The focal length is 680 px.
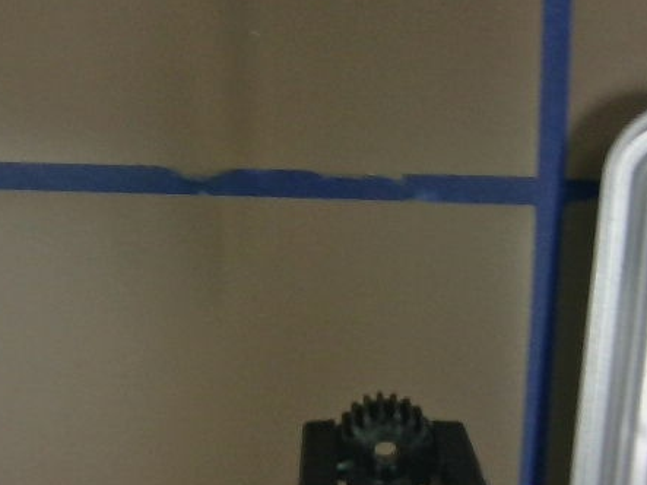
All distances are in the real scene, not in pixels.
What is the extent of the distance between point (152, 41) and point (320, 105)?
6.2 cm

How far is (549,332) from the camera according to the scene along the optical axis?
0.254m

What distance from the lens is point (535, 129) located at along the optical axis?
23.8 cm

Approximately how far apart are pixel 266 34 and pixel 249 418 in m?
0.143

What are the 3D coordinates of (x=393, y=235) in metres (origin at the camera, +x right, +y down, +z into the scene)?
(0.025, -0.002, 0.247)

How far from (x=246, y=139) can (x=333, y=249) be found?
5.1cm

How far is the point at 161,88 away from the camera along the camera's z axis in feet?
0.780

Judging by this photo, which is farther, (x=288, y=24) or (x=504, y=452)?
(x=504, y=452)

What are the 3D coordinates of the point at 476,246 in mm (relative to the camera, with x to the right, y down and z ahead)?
(56, 1, 246)

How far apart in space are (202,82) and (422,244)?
0.098 metres

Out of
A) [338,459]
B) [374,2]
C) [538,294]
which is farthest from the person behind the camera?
[538,294]

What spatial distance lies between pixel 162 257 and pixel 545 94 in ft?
0.489

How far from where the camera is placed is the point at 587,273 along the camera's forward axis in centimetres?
24.9

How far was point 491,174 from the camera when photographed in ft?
0.791

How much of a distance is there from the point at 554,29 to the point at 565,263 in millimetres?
83

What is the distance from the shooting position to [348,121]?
239mm

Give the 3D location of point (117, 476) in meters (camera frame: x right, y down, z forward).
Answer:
(-0.081, 0.092, 0.270)

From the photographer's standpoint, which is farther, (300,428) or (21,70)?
(300,428)

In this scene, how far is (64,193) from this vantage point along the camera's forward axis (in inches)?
9.73

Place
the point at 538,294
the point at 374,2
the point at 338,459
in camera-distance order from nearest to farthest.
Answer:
1. the point at 338,459
2. the point at 374,2
3. the point at 538,294

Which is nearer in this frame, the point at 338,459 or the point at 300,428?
the point at 338,459

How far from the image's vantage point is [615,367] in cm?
25.7

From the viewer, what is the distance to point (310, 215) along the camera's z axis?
0.807 ft
